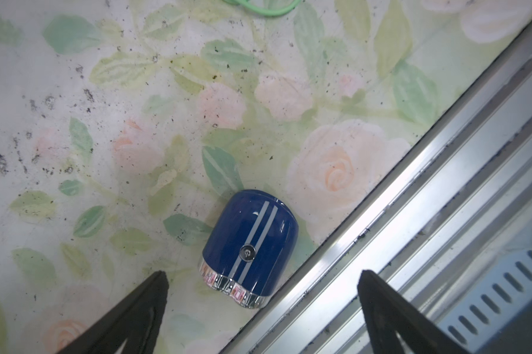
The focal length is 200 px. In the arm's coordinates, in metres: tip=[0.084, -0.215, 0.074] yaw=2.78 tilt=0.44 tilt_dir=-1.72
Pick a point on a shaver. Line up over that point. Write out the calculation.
Shaver: pixel (251, 245)
Going straight down, the gripper lands at: (269, 258)
Offset right in the picture: about -0.011 m
Offset up in the picture: about 0.007 m
Picture right, in the arm's axes = (cos(yaw), sin(yaw)) = (cos(2.78), sin(2.78)) = (-0.935, 0.354)
Picture up, in the arm's axes = (-sin(yaw), cos(yaw)) = (-0.354, -0.935)
Move = offset right * picture right + offset up * picture up = -0.011 * (-0.935, 0.354) + 0.007 * (-0.354, -0.935) = (0.008, -0.010) m
Target = tip + move = (0.084, -0.215) + (0.008, -0.010) = (0.092, -0.225) m
Distance to move = sqrt(0.008^2 + (-0.010)^2) = 0.013 m
Lined up to begin with (within 0.02 m)? 0.013 < 0.02, so yes
